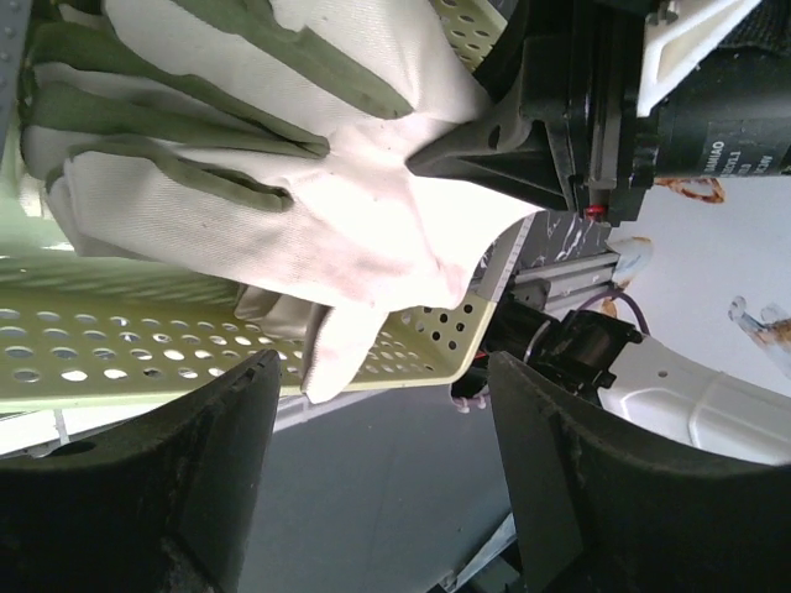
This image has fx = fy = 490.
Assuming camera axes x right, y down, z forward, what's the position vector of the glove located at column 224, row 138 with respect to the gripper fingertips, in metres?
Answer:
(-0.057, -0.076, 0.022)
